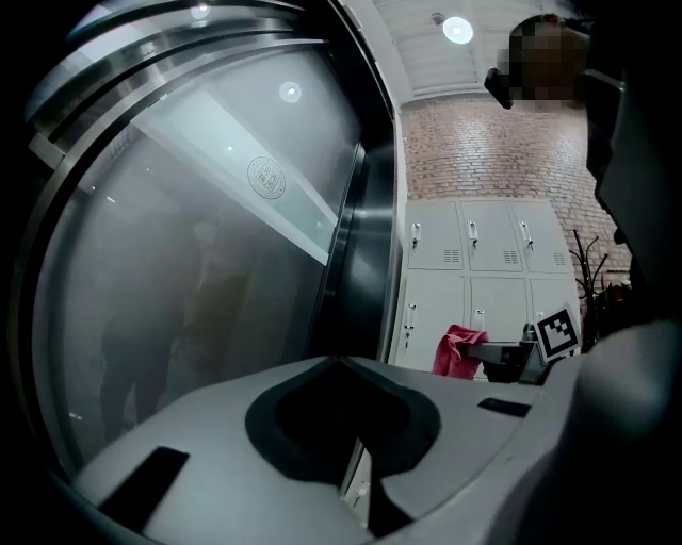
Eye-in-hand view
Who is nearer to the camera, pixel x=215, y=345 or pixel x=395, y=191?
Pixel x=215, y=345
Find the depth of pixel x=378, y=232.
Around 71.2 cm
Estimate, in the real 3D scene, the distance from pixel x=337, y=271 to pixel x=215, y=345.
Around 50.1 cm
